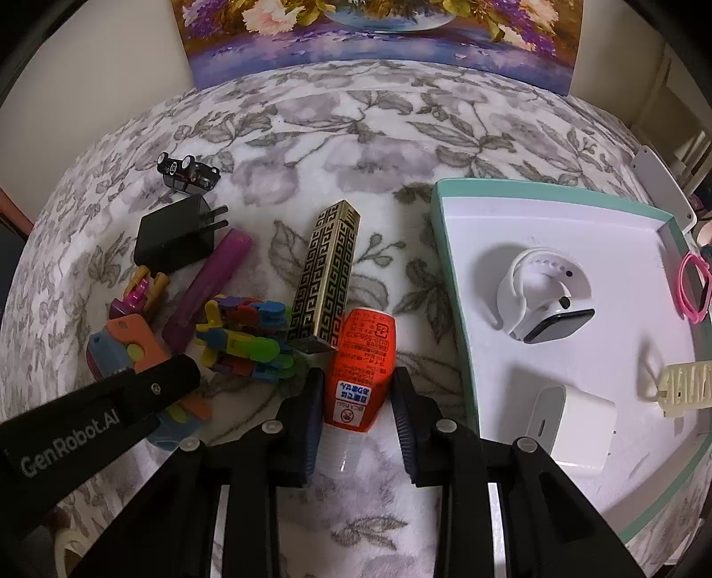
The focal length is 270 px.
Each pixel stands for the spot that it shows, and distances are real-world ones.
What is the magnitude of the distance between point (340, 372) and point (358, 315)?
2.5 cm

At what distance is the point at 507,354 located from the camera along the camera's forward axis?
0.121 metres

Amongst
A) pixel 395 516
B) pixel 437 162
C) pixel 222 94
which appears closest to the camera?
pixel 395 516

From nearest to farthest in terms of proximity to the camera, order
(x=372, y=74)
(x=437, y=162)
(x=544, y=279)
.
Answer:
1. (x=544, y=279)
2. (x=437, y=162)
3. (x=372, y=74)

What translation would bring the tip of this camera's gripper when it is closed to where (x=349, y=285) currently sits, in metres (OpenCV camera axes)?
(-0.004, -0.047, 0.014)

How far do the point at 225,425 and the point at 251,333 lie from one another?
5.7 cm

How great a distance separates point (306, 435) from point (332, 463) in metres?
0.044

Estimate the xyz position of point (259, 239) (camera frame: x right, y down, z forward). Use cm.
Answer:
(-5.8, -4.1, 15.8)

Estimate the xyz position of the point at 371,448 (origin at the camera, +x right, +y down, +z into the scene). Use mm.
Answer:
(8, 66, 114)

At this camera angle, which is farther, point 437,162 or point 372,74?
point 372,74

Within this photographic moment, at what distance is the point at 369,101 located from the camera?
202mm

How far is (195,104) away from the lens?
10.19 inches

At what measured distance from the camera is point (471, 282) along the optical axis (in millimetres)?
136

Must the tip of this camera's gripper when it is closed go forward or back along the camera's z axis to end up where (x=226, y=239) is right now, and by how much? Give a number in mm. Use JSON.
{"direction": "forward", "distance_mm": 19}

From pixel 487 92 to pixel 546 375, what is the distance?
0.303m

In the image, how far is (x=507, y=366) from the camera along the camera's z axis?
11.9cm

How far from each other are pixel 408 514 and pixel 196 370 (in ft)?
0.406

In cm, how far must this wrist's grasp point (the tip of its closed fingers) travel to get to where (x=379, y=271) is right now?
5.8

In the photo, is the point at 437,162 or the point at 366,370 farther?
the point at 437,162

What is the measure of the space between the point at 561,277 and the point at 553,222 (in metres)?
0.048

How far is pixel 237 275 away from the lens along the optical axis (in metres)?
0.150

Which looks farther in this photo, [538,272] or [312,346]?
[538,272]

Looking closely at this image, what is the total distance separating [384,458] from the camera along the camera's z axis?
0.367 ft

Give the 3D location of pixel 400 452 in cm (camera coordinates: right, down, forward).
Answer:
(2.1, 6.8, 11.2)

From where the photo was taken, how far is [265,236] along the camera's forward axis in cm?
15.8

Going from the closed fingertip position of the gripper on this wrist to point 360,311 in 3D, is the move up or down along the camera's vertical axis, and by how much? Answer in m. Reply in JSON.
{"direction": "up", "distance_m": 0.034}

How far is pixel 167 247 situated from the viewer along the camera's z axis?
135 millimetres
